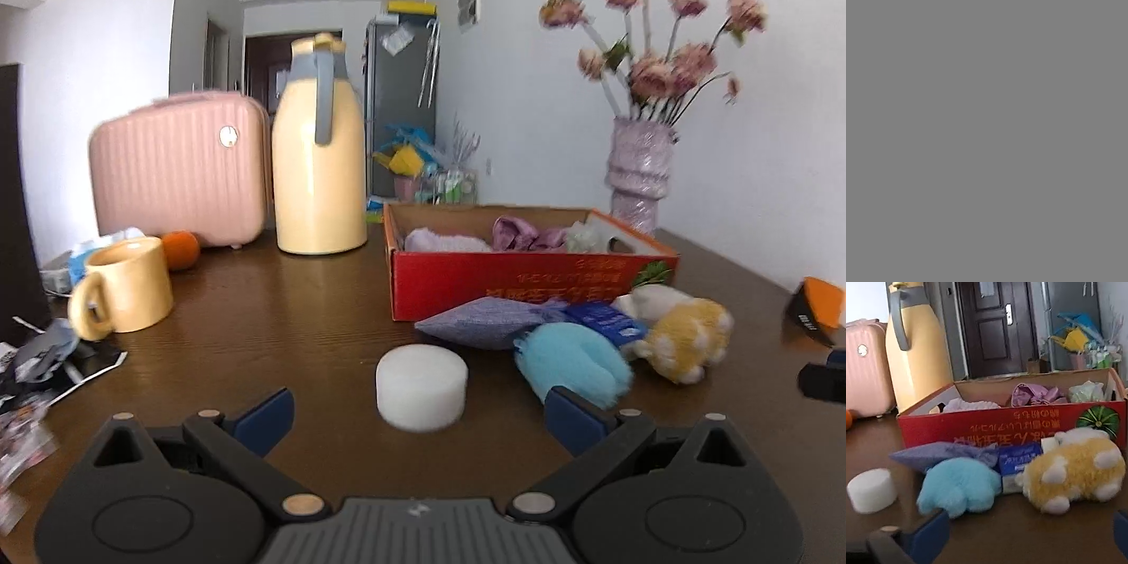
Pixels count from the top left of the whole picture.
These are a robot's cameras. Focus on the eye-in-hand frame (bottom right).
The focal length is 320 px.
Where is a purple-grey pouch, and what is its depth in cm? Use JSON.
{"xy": [942, 453], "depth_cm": 37.2}
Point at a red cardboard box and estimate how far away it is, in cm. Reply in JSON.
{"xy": [1014, 425], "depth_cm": 42.0}
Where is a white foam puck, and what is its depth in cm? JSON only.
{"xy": [872, 489], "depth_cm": 33.2}
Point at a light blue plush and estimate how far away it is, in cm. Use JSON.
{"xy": [961, 487], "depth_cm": 31.8}
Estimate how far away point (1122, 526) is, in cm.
13.1
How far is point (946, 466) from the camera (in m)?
0.34
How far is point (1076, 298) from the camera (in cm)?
298.6
